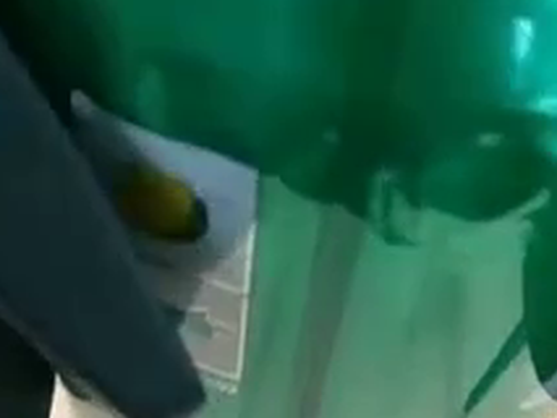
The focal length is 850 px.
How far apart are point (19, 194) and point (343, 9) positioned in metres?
0.022

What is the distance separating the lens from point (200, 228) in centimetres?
6.3

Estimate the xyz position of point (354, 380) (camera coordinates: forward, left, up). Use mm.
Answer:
(72, -6, -14)

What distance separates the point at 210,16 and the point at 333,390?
0.035 m

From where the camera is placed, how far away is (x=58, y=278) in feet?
0.161

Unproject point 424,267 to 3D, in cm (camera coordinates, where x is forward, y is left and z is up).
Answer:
(6.2, -1.0, -0.4)

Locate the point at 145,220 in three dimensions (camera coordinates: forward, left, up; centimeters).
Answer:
(6.5, 1.0, -0.1)

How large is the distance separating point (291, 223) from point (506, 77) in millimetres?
18

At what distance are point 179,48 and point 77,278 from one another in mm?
16

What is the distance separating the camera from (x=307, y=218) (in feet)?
0.197

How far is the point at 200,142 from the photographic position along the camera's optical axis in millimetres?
58

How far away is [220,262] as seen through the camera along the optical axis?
2.56 inches

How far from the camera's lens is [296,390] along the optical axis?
0.240 feet

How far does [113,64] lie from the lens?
56mm

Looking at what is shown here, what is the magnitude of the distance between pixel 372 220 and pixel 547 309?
0.060 feet

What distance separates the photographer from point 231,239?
6.3cm

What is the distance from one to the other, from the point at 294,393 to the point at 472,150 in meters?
0.029

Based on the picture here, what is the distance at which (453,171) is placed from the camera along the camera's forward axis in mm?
56
